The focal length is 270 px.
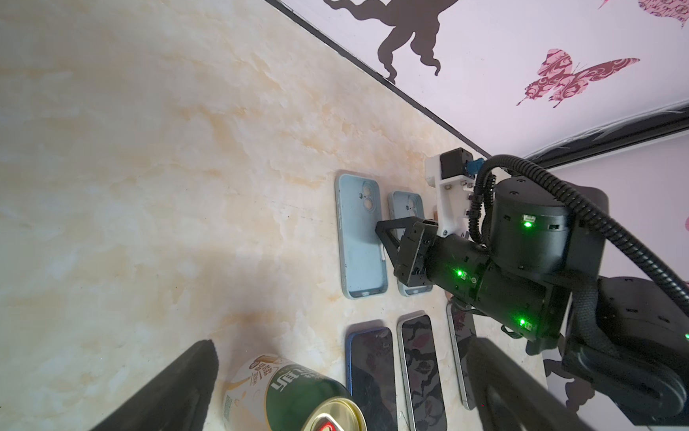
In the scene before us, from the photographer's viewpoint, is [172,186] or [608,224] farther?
[172,186]

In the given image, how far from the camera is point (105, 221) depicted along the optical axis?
0.197 meters

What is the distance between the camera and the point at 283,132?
0.312 meters

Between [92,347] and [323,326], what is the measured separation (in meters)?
0.191

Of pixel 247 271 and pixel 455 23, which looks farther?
pixel 455 23

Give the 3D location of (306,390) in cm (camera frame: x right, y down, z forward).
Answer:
(-2.4, 10.1, 16.7)

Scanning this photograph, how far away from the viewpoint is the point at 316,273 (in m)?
0.305

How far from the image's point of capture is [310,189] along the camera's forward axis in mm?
322

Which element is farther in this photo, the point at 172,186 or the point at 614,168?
the point at 614,168

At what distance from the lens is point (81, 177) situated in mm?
192

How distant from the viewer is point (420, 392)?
36.5 cm

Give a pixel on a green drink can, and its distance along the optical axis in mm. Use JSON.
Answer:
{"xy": [285, 393], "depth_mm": 170}

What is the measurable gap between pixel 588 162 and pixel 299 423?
0.918 m

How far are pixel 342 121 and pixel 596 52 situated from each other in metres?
0.491

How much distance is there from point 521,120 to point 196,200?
73.2cm

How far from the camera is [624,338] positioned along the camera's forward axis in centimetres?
18.2

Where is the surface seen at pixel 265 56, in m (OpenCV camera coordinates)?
(-0.097, -0.182, 0.316)

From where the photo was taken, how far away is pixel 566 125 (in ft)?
2.209
